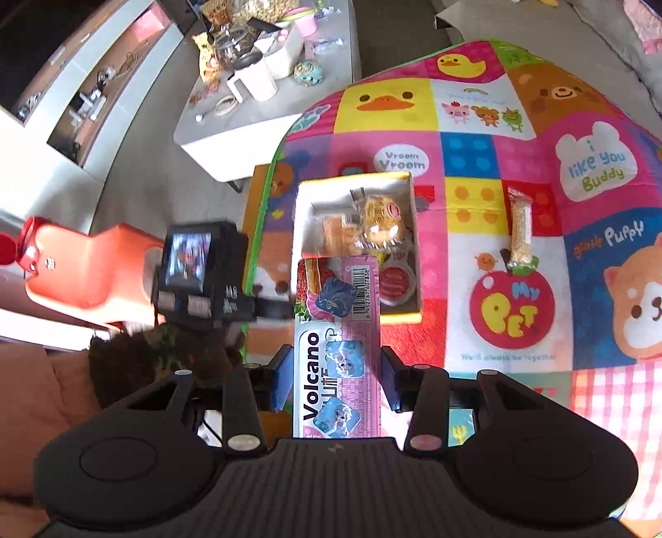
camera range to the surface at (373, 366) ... 5 inches.
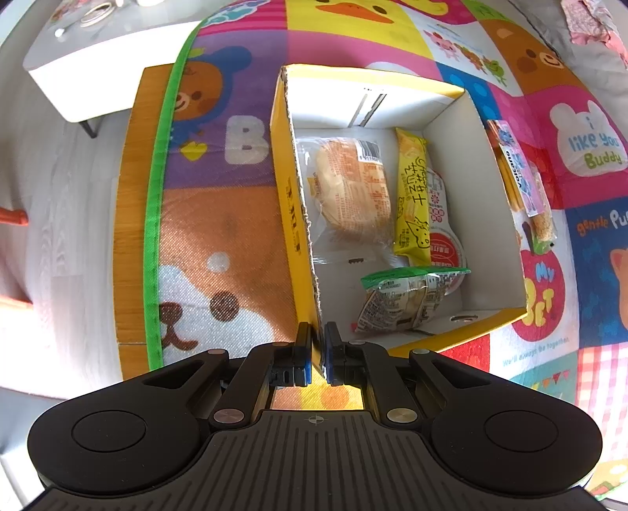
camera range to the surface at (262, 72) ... 9 inches.
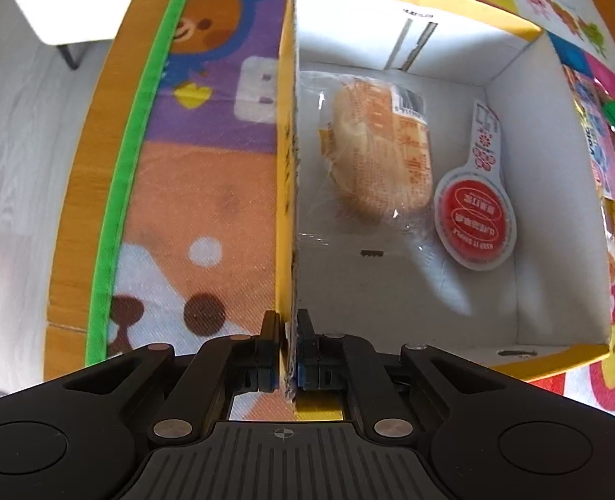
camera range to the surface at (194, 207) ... 7 inches.
